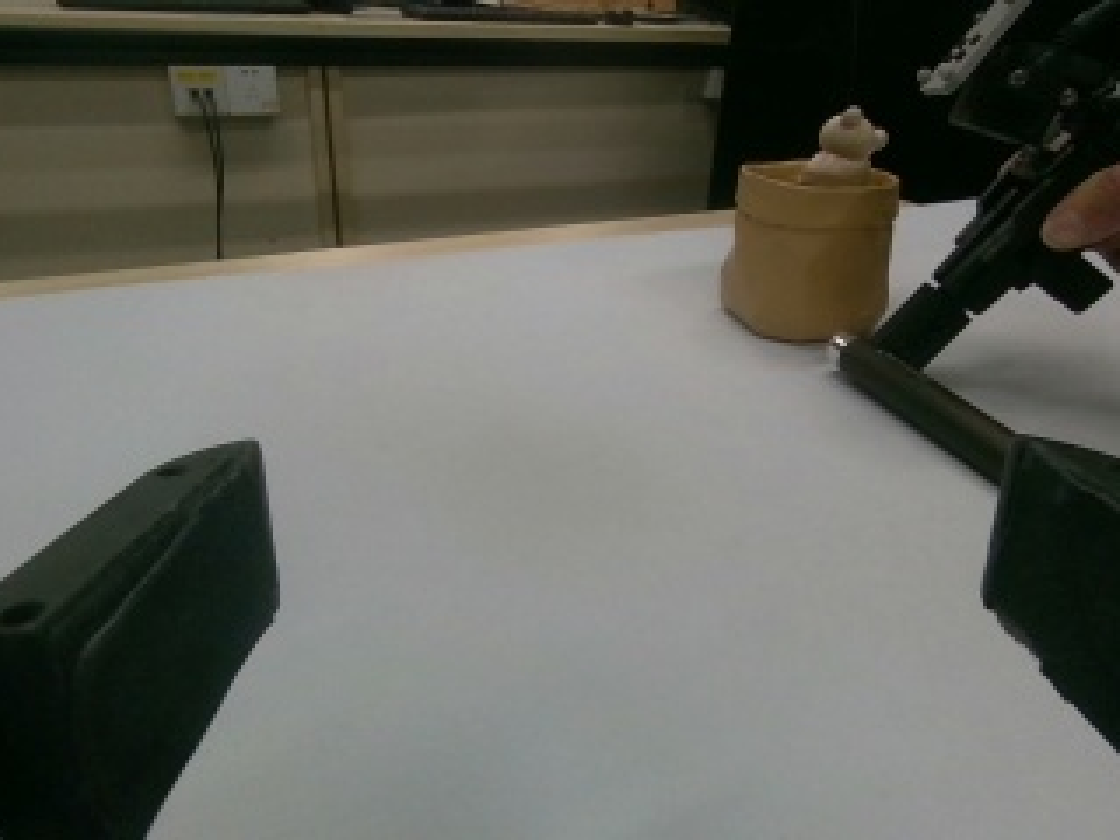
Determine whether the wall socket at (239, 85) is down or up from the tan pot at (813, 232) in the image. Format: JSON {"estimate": "up"}
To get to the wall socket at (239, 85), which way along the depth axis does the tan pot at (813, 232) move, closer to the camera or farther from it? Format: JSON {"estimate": "farther"}
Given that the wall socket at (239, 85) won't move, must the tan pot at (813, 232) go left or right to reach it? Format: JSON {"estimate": "left"}
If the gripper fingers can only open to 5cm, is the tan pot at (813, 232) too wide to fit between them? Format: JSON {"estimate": true}
